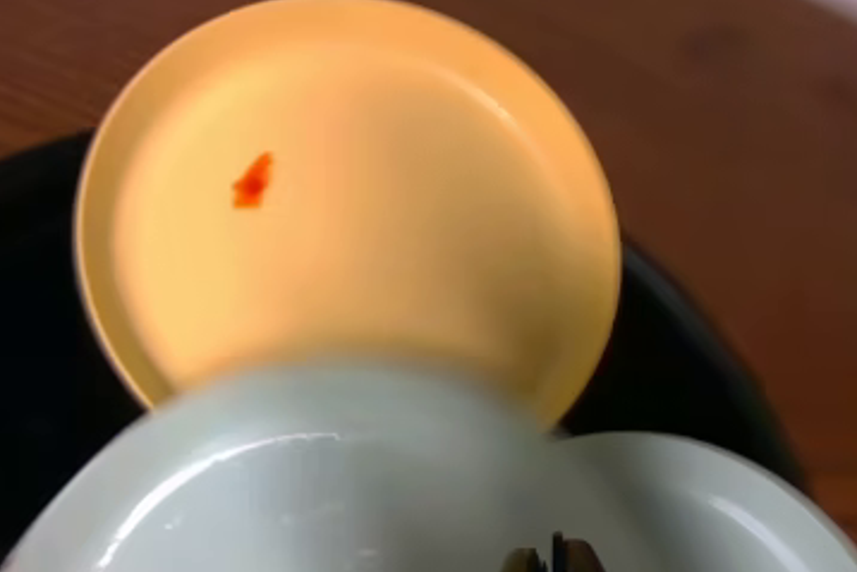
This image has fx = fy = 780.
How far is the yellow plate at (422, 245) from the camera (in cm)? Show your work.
Real size: about 18.3 cm
Edges: (79, 191), (612, 216)
Size in the image = sqrt((612 - 79)^2 + (216 - 191)^2) = 534 px
Distance from the camera = focal length * real size / size in the image = 780 * 18.3 / 534 = 26.7 cm
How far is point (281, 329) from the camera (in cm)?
26.6
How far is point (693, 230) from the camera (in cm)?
37.0
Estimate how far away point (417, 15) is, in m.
0.298
